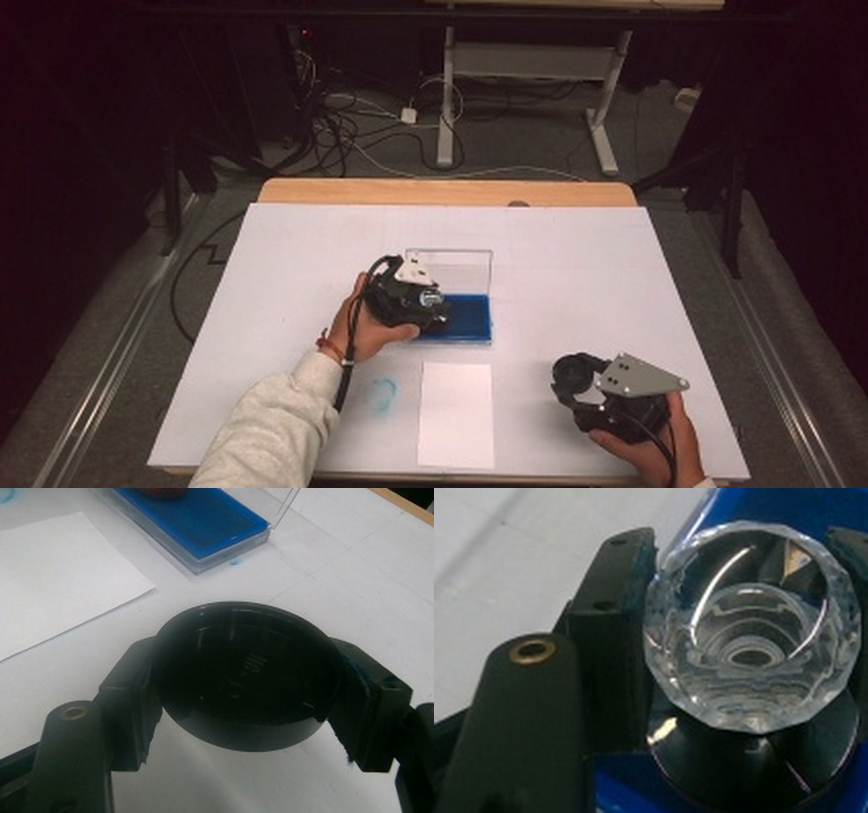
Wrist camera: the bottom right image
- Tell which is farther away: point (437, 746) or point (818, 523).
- The farther one is point (818, 523).
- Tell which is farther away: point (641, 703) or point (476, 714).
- The farther one is point (641, 703).
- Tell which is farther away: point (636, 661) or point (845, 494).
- The farther one is point (845, 494).
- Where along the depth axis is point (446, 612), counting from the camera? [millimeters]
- About 182 mm from the camera.
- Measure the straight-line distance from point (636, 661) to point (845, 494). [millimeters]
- That's roughly 111 mm.
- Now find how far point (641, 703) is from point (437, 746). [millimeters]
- Roughly 31 mm.
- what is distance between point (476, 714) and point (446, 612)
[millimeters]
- I'd say 125 mm.
